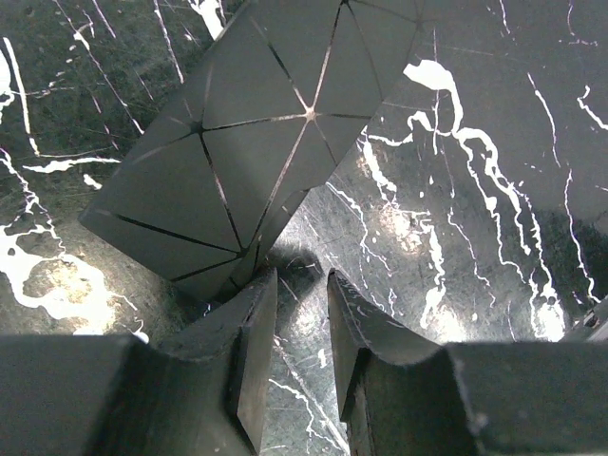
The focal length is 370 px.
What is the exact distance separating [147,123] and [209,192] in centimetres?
3.3

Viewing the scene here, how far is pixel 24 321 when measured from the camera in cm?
12.5

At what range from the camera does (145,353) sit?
0.037 metres

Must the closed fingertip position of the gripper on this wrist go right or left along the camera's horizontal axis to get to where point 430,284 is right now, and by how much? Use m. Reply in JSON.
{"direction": "right", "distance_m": 0.064}

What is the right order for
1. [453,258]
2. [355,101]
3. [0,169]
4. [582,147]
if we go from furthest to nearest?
[582,147] → [453,258] → [355,101] → [0,169]

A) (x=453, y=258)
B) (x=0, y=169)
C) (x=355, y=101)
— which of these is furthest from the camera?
(x=453, y=258)

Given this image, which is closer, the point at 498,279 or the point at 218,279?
the point at 218,279

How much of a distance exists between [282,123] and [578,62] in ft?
0.569

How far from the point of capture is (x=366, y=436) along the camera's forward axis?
0.219 feet

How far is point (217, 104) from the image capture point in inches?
4.98

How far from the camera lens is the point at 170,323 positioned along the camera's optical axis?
0.142 metres

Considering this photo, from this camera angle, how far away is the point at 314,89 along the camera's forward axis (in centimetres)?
14.1

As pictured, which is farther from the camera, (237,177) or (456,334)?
(456,334)

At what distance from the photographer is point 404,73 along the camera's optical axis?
0.532 feet

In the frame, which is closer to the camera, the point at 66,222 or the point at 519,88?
the point at 66,222

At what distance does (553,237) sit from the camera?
0.207 metres

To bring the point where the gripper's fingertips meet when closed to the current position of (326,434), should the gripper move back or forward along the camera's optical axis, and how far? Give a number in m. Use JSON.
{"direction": "forward", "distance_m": 0.023}

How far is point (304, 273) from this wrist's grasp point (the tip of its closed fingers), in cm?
0.9

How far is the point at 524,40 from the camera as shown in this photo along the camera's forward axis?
18.3 centimetres

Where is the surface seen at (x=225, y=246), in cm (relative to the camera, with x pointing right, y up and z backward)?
(-3.0, -0.6, -13.8)

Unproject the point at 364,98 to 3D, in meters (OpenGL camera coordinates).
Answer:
(0.023, 0.053, -0.146)

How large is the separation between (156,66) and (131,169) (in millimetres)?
43

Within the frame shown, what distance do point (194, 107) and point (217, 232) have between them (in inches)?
1.70

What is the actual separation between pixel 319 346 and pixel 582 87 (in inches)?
7.79

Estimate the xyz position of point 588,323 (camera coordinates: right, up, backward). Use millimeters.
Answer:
(176, -57, -227)

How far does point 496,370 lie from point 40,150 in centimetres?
14.2

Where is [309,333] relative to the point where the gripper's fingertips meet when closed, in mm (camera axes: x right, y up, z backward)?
(4, -26, -13)
